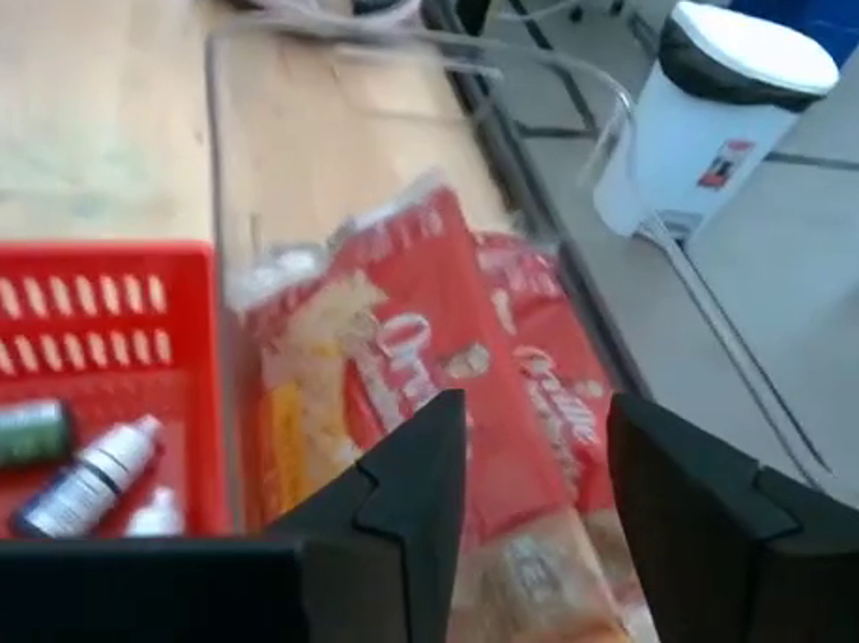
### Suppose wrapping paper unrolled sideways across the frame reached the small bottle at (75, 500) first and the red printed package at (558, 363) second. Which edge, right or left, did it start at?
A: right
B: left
B

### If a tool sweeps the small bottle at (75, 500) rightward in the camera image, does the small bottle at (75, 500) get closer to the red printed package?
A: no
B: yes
B

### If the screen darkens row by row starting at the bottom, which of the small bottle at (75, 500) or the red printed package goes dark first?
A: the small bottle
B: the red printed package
A

